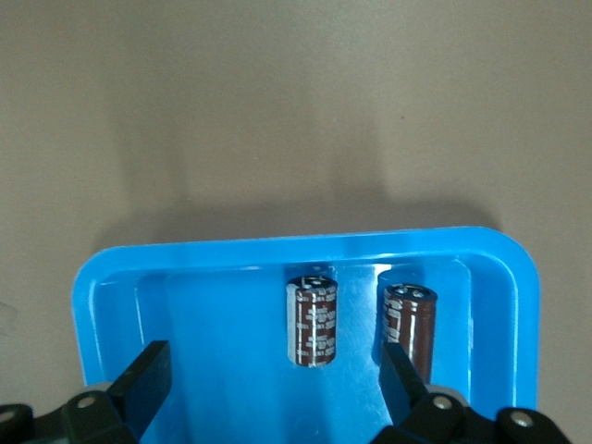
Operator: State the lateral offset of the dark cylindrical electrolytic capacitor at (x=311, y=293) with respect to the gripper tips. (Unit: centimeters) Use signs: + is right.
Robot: 1.7
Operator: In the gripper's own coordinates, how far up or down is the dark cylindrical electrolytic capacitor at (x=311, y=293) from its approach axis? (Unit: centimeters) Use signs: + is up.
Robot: 2.2
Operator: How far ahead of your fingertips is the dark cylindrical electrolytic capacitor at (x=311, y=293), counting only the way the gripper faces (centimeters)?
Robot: 3.5
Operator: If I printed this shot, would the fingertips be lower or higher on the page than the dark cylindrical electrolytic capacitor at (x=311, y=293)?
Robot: lower
